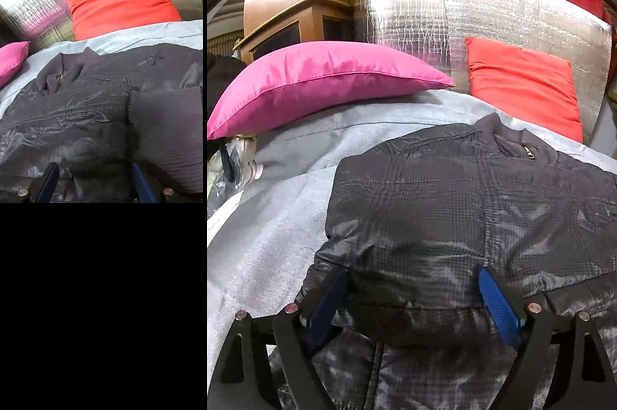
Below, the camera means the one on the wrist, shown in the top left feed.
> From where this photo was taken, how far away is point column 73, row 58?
approx. 13.7 in
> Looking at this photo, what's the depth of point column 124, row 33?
approx. 14.0 in
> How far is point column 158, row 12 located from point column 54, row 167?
approx. 20.5 in
